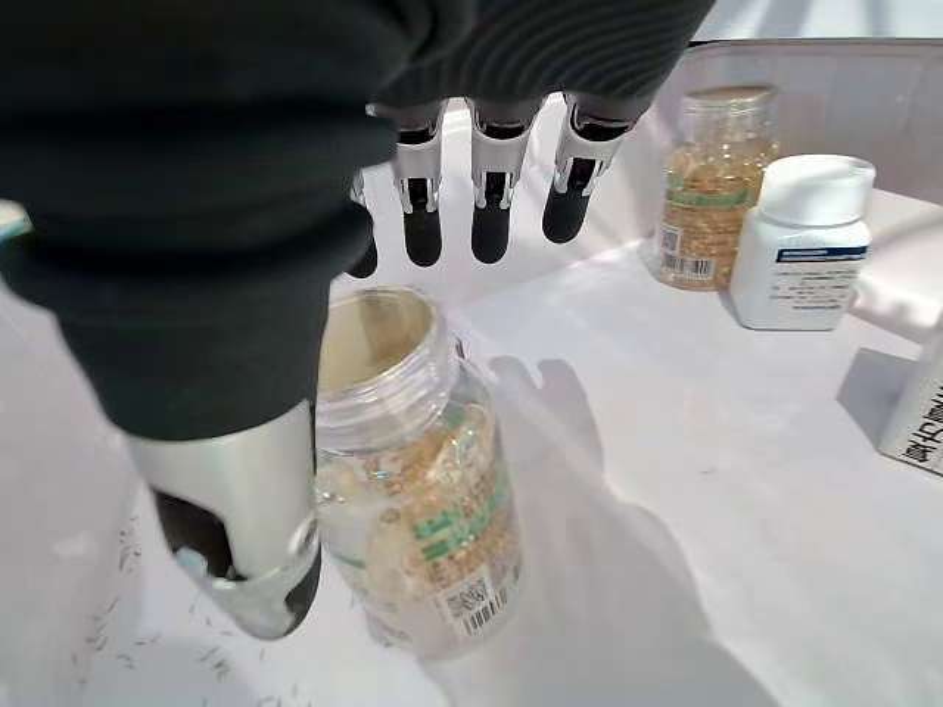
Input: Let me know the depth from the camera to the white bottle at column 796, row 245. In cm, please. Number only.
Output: 18.7
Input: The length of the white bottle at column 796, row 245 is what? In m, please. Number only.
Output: 0.074
